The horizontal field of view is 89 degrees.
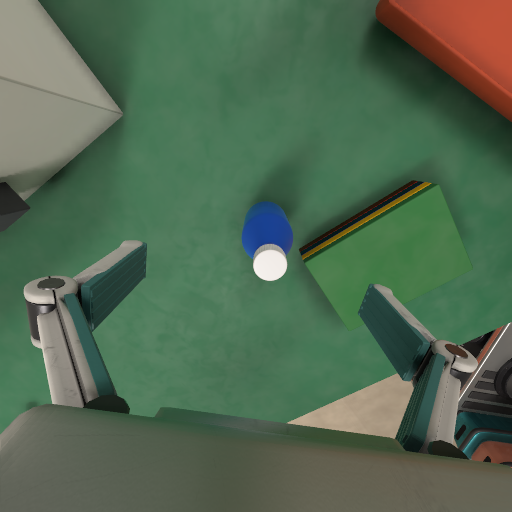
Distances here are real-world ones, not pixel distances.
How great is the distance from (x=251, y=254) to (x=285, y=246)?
0.119ft

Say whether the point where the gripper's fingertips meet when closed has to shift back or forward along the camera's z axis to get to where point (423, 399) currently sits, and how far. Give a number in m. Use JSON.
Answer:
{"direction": "back", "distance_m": 0.085}

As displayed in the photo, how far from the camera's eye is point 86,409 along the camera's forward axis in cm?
4.6

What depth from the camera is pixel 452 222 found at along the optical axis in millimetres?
317

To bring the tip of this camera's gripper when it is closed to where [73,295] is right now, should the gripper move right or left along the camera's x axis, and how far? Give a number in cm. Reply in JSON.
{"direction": "left", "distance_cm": 7.2}

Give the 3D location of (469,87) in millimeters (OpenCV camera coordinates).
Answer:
(239, -188, 291)

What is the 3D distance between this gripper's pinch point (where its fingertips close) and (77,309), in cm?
10.2

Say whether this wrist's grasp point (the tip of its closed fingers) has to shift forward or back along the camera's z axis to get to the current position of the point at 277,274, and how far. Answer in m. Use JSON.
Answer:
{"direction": "forward", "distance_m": 0.057}

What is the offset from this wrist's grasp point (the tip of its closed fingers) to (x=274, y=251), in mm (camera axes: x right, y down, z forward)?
(14, -19, 50)

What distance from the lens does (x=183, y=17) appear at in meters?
0.292

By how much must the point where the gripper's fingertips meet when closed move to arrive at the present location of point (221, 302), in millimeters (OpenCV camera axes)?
(-58, 60, 253)

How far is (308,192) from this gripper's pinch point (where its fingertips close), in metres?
0.226

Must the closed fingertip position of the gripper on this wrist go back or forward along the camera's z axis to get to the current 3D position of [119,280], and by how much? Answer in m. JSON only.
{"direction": "back", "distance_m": 0.039}

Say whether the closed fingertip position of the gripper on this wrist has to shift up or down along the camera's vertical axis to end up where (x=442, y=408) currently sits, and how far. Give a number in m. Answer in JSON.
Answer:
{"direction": "down", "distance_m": 0.038}

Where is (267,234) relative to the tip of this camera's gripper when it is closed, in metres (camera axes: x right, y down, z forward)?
(0.010, -0.037, 0.086)

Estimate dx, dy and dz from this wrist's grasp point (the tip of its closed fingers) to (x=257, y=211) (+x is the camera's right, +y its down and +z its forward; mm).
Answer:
(0, -68, 135)

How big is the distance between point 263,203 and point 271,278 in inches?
5.73

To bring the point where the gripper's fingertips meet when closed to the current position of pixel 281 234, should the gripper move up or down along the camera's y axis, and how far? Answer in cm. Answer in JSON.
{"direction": "up", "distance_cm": 3.7}

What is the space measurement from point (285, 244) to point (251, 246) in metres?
0.035

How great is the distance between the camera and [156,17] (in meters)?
0.292
